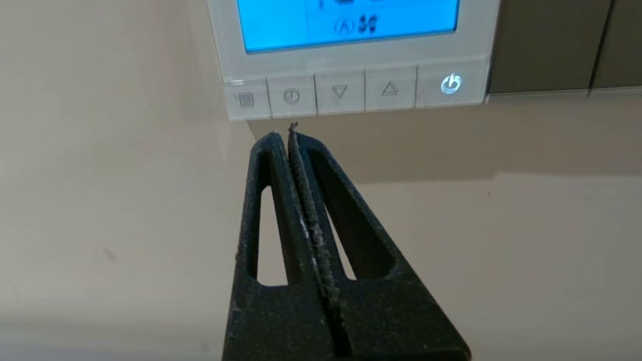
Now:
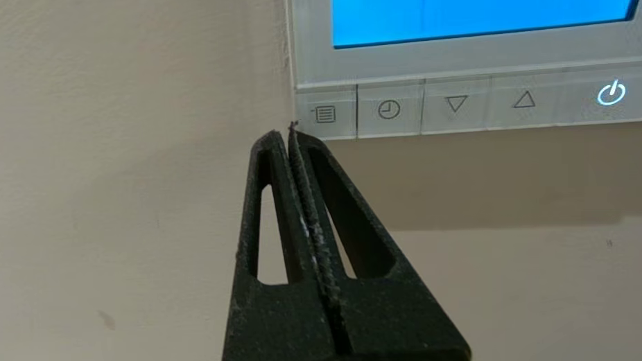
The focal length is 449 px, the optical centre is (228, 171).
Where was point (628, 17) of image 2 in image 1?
[454, 28]
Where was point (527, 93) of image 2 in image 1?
[390, 84]
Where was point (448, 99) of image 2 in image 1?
[333, 88]
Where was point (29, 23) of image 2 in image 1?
[31, 30]
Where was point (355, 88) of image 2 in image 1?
[265, 81]
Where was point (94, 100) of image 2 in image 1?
[84, 86]
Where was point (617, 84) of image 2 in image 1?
[453, 77]
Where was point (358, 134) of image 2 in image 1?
[272, 115]
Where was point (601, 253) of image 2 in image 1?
[482, 202]
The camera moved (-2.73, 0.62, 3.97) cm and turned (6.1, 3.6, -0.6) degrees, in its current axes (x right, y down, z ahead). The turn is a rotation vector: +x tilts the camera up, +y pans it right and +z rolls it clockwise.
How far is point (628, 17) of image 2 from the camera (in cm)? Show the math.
In image 1: (454, 28)
Lens distortion: small
Corrected for the turn = (454, 28) rotated by (-6.1, -3.6, 0.6) degrees = (415, 84)
Shift in x = 415 - 628 = -213 px
Pixels from centre = 415 - 228 = 187 px
Depth = (focal length · move right - pixels from centre · move ahead) / shift = (449 · (-2.73) - 187 · 3.97) / (-213) = (-1225.77 - 742.39) / (-213) = -1968.16 / (-213) = 9.2 cm
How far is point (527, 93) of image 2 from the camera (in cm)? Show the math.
In image 1: (390, 84)
Lens distortion: small
Corrected for the turn = (390, 84) rotated by (-6.1, -3.6, 0.6) degrees = (357, 136)
Shift in x = 357 - 527 = -170 px
Pixels from centre = 357 - 228 = 129 px
Depth = (focal length · move right - pixels from centre · move ahead) / shift = (449 · (-2.73) - 129 · 3.97) / (-170) = (-1225.77 - 512.13) / (-170) = -1737.9 / (-170) = 10.2 cm
